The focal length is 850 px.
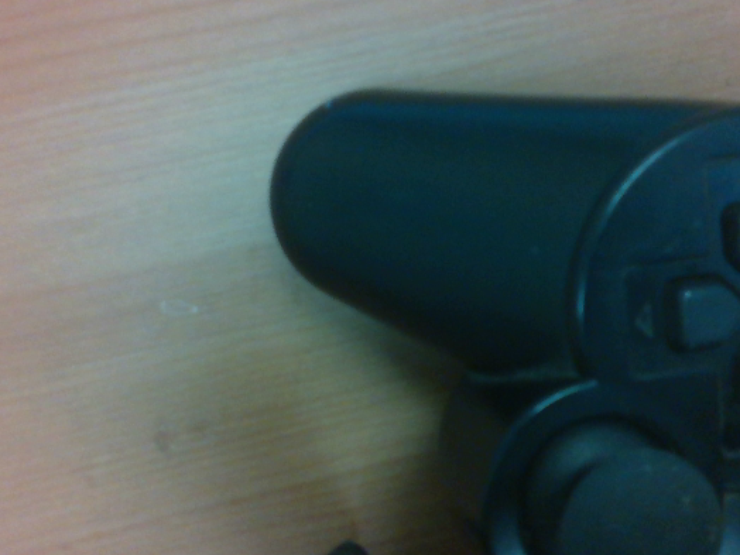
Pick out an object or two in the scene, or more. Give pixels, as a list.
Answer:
- gamepad (557, 350)

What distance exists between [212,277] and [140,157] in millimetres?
20

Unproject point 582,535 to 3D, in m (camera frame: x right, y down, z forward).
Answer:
(0.020, 0.024, 0.080)

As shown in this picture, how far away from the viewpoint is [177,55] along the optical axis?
11.9 centimetres

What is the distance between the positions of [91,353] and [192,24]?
49 mm

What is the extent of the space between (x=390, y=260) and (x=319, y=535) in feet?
0.177

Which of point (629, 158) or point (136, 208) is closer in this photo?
point (629, 158)

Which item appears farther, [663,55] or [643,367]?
[663,55]

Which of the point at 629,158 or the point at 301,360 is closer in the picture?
the point at 629,158

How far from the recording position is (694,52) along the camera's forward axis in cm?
12.5

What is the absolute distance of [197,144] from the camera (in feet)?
0.398

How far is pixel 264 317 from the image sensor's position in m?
0.126

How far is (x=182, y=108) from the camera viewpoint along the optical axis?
0.120 meters

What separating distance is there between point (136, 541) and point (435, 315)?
0.065m

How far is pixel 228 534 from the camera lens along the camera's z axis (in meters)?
0.132

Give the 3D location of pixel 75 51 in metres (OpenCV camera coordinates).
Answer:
(-0.040, -0.031, 0.118)

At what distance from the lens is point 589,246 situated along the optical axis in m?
0.081

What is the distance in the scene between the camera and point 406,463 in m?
0.132
